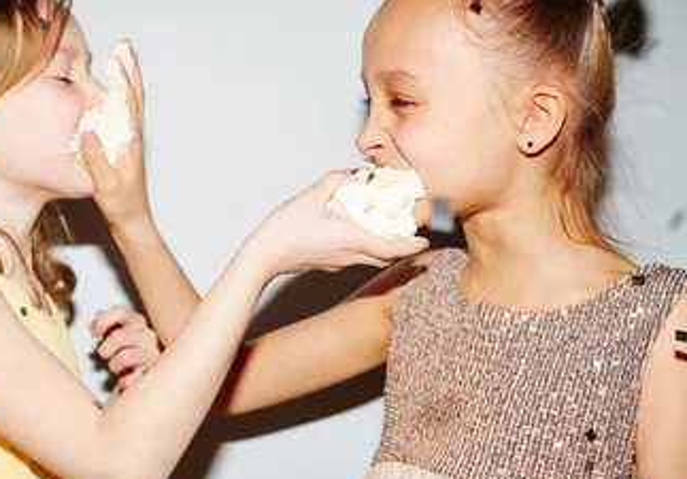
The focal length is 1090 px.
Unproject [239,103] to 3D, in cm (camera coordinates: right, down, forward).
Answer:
(-13, -17, 138)

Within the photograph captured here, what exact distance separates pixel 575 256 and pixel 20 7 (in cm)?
65

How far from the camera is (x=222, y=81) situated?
1.37 m

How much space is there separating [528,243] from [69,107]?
0.51m

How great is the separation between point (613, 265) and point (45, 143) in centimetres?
61

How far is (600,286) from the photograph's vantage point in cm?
115

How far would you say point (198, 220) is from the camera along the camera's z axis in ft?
4.53

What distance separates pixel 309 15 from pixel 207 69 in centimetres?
15

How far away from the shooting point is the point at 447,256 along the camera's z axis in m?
1.30

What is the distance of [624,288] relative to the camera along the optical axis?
1.13m

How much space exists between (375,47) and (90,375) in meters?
0.55

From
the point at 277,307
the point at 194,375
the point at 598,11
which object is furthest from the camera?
the point at 277,307

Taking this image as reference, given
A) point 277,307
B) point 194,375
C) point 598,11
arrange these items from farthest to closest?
1. point 277,307
2. point 598,11
3. point 194,375

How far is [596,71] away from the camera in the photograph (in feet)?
3.93

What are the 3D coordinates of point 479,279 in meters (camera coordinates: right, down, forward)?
(0.15, 0.05, 1.23)

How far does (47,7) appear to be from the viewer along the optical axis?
3.83ft

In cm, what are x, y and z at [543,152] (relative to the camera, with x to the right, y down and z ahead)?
(21, -9, 117)

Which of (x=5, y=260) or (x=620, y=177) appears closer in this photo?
(x=5, y=260)

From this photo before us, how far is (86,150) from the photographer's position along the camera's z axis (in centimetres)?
117

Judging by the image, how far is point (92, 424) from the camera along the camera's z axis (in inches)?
39.9

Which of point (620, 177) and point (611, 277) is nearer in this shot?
point (611, 277)

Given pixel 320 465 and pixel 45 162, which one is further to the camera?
pixel 320 465

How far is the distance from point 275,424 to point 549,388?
1.39 feet
